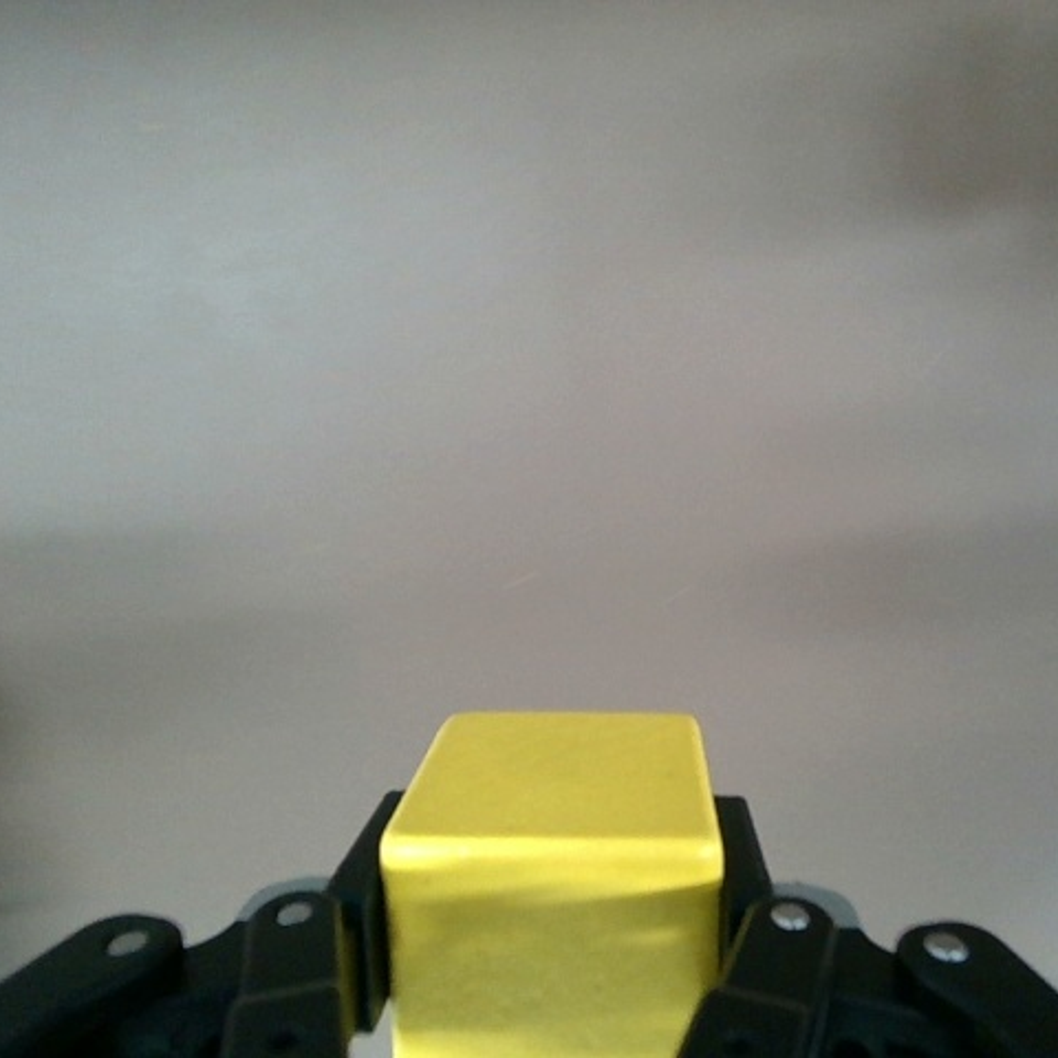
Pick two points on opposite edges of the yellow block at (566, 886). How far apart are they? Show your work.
Real span ≈ 4.8 cm
Edges: (386, 886), (719, 886)
Apparent span = 719 − 386 = 333 px
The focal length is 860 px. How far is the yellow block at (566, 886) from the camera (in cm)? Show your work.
Distance from the camera = focal length × real span / apparent span = 860 × 4.8 / 333 = 12.4 cm
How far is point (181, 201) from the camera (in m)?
0.49
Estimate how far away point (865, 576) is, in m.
0.54
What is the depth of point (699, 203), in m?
0.48
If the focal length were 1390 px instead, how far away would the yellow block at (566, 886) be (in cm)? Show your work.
Distance from the camera = focal length × real span / apparent span = 1390 × 4.8 / 333 = 20.0 cm
